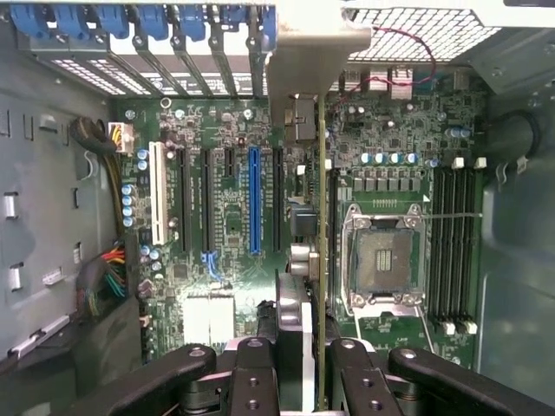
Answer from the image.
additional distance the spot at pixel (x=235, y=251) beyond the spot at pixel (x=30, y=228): 0.110 m
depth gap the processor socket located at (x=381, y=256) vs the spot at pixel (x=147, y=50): 0.122 m
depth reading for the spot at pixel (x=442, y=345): 0.318 m
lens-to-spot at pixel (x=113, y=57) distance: 0.193 m
